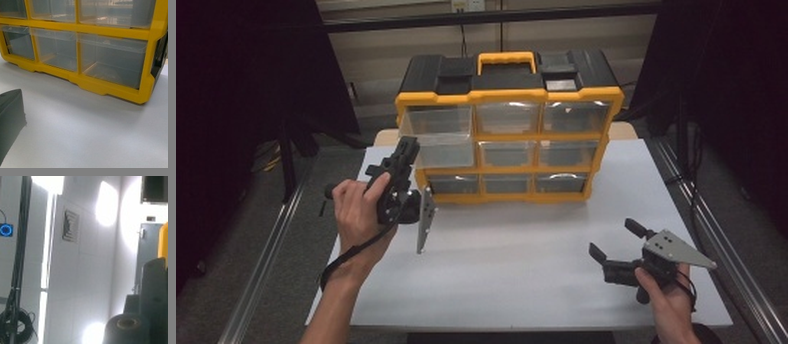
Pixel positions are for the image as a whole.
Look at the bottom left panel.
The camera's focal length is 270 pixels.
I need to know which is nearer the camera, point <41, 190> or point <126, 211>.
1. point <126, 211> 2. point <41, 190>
2
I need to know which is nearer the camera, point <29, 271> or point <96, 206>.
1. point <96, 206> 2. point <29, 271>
2
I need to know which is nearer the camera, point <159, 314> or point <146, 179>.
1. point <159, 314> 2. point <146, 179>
1
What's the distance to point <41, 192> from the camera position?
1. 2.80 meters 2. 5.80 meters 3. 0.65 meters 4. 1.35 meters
1
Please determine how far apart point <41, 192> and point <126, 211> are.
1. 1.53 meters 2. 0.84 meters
1
